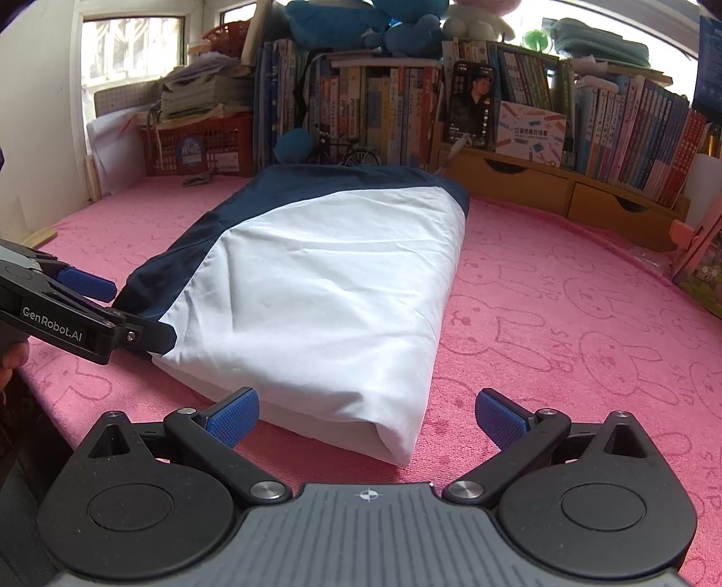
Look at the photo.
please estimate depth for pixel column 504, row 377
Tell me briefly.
Pixel column 504, row 377 appears at a camera distance of 212 mm.
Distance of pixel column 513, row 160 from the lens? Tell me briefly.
Pixel column 513, row 160 sits 486 mm from the camera.
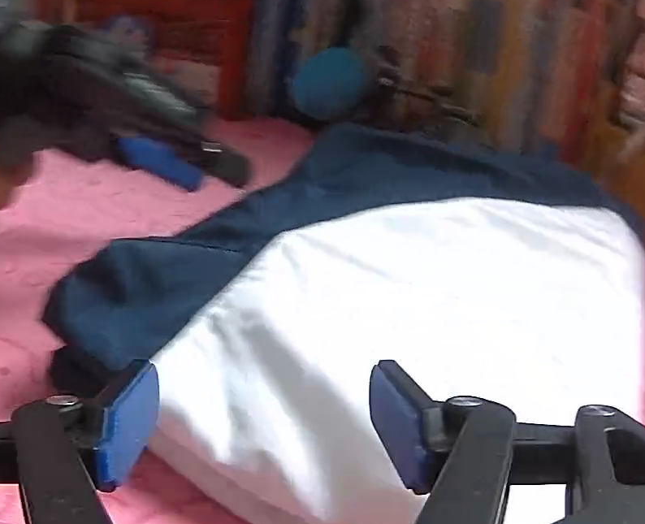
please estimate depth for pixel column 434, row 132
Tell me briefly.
Pixel column 434, row 132 appears at a camera distance of 583 mm.
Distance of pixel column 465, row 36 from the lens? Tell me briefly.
Pixel column 465, row 36 sits 568 mm from the camera.
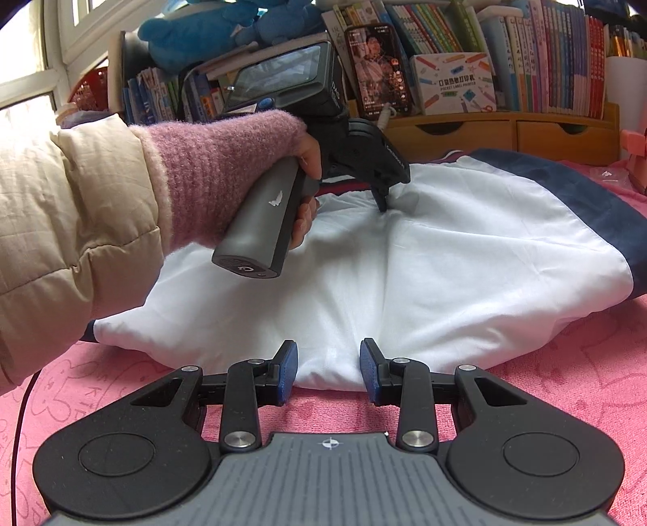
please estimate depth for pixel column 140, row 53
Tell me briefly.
Pixel column 140, row 53 appears at a camera distance of 342 mm.
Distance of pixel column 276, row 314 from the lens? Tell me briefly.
Pixel column 276, row 314 sits 191 mm from the camera.
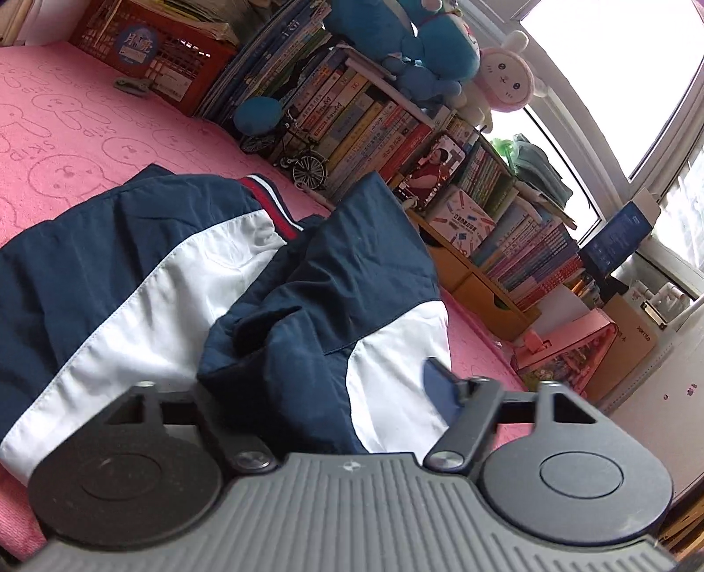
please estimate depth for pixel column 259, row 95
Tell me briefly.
Pixel column 259, row 95 appears at a camera distance of 462 mm.
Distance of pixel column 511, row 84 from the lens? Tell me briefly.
Pixel column 511, row 84 sits 541 mm from the camera.
